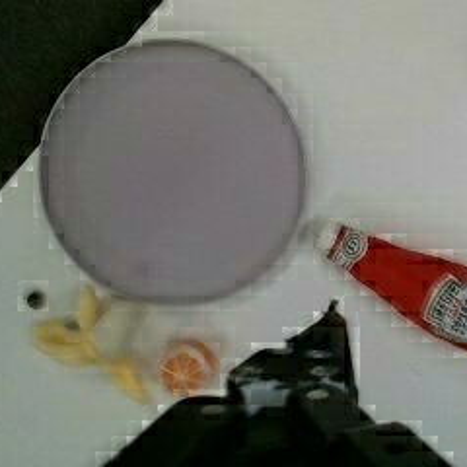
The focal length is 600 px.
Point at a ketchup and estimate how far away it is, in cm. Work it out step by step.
Location: (452, 298)
Edge pixels: (410, 317), (435, 258)
Span in pixels = sqrt((435 - 410)**2 + (317 - 258)**2) = 64 px
True span ~ 5.8 cm
Distance from the camera = focal length * true span / span in pixels = 600 * 5.8 / 64 = 54.4 cm
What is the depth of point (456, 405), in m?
0.584
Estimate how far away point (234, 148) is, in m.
0.569
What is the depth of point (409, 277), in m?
0.535
